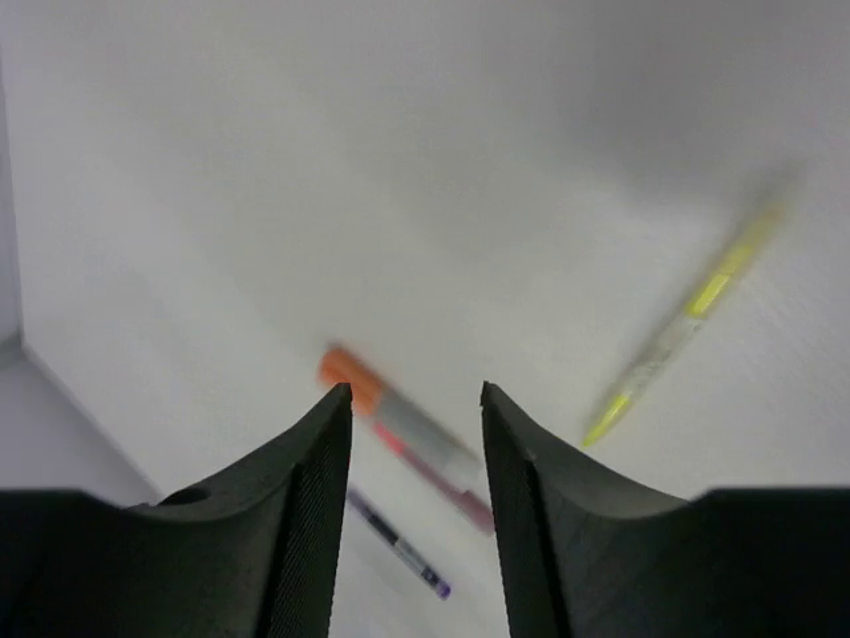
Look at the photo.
What displacement of the purple pen located at (405, 552), in camera-frame left/right, up/down and forward/back, would make it coincide with the pale yellow pen located at (757, 231)?
right: 125 mm, up: 211 mm, back: 233 mm
Do the gripper's fingertips sit within 90 mm of the orange cap located at (338, 368), measured in a straight line? Write 1 for yes and 0 for no.
0
